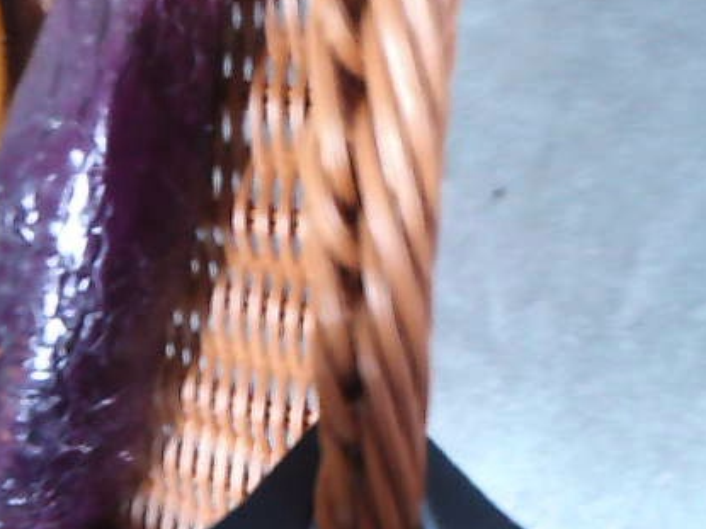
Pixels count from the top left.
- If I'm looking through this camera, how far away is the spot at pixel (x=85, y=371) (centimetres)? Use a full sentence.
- The camera is separated from the spot at pixel (x=85, y=371) by 15.6 centimetres.
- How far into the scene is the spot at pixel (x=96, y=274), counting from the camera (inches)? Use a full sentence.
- The spot at pixel (x=96, y=274) appears at a camera distance of 5.9 inches.
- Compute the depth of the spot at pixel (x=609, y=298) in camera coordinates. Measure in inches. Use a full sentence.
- The range from the camera to the spot at pixel (x=609, y=298) is 11.8 inches.
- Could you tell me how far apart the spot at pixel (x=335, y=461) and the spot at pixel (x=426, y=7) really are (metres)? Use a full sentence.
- Measured in 3D, the distance from the spot at pixel (x=335, y=461) to the spot at pixel (x=426, y=7) is 0.053 metres.
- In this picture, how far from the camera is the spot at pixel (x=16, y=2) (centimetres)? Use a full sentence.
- The distance between the lens and the spot at pixel (x=16, y=2) is 19.9 centimetres.
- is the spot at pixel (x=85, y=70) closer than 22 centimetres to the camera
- yep
